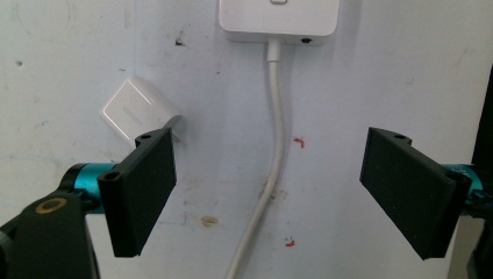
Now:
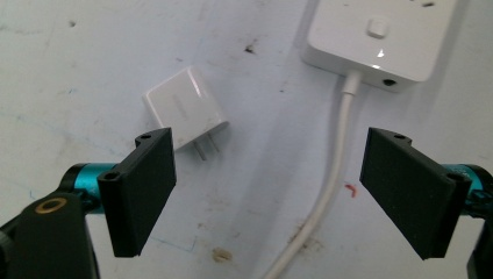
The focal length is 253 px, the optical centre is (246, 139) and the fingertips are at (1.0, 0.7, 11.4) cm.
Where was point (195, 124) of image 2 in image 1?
[149, 126]
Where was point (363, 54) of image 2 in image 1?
[272, 23]
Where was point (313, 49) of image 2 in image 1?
[229, 31]
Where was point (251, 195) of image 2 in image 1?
[218, 169]
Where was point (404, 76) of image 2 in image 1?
[314, 34]
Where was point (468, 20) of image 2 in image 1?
out of view
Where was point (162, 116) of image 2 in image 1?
[121, 126]
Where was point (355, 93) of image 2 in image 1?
[278, 59]
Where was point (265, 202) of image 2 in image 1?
[231, 171]
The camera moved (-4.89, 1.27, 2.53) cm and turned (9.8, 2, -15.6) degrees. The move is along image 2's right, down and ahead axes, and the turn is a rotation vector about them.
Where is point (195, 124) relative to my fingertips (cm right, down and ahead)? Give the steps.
Same point in image 1: (149, 126)
Lens distortion: small
With the camera's turn undone = (149, 126) rotated by (-9.8, -2, 15.6) degrees = (140, 142)
Disparity in x = 140 − 195 = -55 px
Pixels from centre = 140 − 246 = -106 px
Depth = (focal length × move right − pixels from centre × move ahead) / disparity = (253 × (-4.89) − (-106) × 2.53) / (-55) = (-1237.17 − (-268.18)) / (-55) = -968.99 / (-55) = 17.6 cm
Right of the camera = (x − centre x) × depth / focal length = (195 − 246) × 17.6 / 253 = -3.5 cm
Down from the camera = (y − centre y) × depth / focal length = (124 − 139) × 17.6 / 253 = -1.0 cm
Offset = (right, down, depth) − fingertips = (-3.5, -1.0, 17.6) − (1.0, 0.7, 11.4) = (-4.5, -1.7, 6.2) cm
Between the fingers? no
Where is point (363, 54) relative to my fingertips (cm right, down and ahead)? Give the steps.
Same point in image 1: (272, 23)
Lens distortion: small
With the camera's turn undone = (272, 23) rotated by (-9.8, -2, 15.6) degrees = (285, 81)
Disparity in x = 285 − 363 = -78 px
Pixels from centre = 285 − 246 = 39 px
Depth = (focal length × move right − pixels from centre × move ahead) / disparity = (253 × (-4.89) − 39 × 2.53) / (-78) = (-1237.17 − 98.67) / (-78) = -1335.84 / (-78) = 17.1 cm
Right of the camera = (x − centre x) × depth / focal length = (363 − 246) × 17.1 / 253 = 7.9 cm
Down from the camera = (y − centre y) × depth / focal length = (54 − 139) × 17.1 / 253 = -5.7 cm
Offset = (right, down, depth) − fingertips = (7.9, -5.7, 17.1) − (1.0, 0.7, 11.4) = (6.9, -6.4, 5.7) cm
Between the fingers? no
